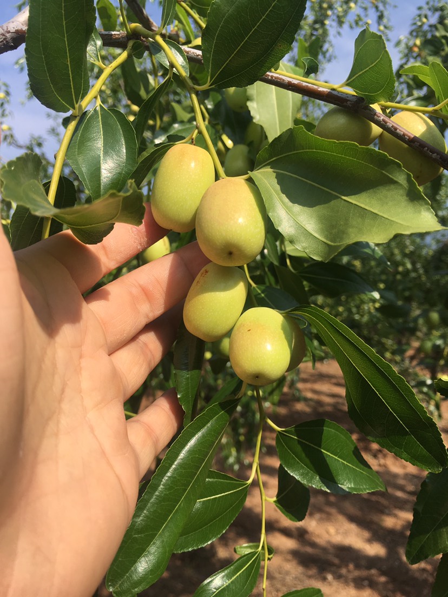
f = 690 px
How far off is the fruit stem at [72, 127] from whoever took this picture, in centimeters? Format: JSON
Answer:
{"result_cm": 29.0}
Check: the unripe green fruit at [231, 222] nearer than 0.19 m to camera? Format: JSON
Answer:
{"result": false}
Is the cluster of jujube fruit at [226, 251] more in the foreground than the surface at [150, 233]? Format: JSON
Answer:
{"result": true}
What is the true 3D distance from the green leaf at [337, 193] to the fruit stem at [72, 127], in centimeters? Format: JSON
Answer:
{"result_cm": 11.6}
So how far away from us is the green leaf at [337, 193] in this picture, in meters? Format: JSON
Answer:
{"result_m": 0.253}
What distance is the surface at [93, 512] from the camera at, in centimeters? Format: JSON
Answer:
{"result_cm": 28.1}
